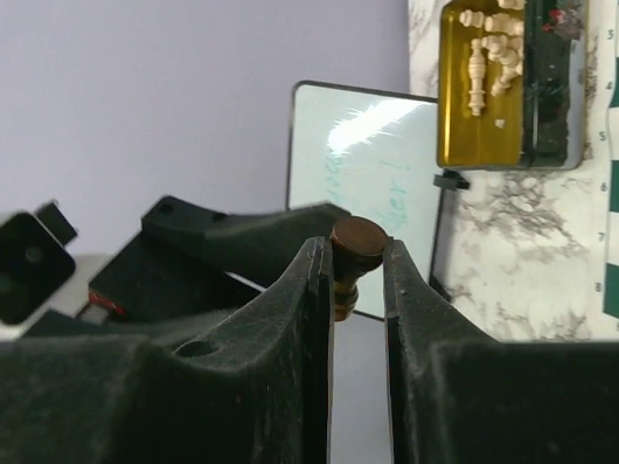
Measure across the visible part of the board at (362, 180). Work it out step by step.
Actual span ~ 19.8 cm
Edge pixels: (289, 170), (439, 191)
Span in pixels = sqrt((439 - 289)**2 + (191 - 170)**2) = 151 px
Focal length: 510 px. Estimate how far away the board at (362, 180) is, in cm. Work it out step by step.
Depth = focal length * actual span / span in pixels = 510 * 19.8 / 151 = 66.9 cm
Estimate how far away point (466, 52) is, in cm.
55.4
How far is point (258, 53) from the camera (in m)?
0.790
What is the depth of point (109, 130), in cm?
72.0
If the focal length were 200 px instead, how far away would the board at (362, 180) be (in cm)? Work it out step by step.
Depth = focal length * actual span / span in pixels = 200 * 19.8 / 151 = 26.2 cm
